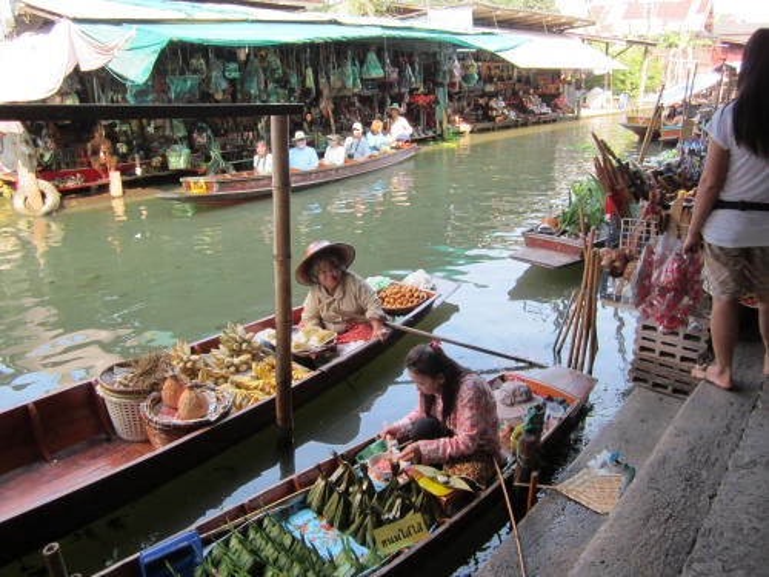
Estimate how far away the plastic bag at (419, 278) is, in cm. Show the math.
Edge pixels: (401, 280), (433, 288)
True size ≈ 39.6 cm
Size in the image = √((433 - 401)² + (288 - 280)²) = 33 px
Focal length ≈ 610 px
Distance from the camera = focal length · true size / size in the image = 610 · 39.6 / 33 = 732.0 cm
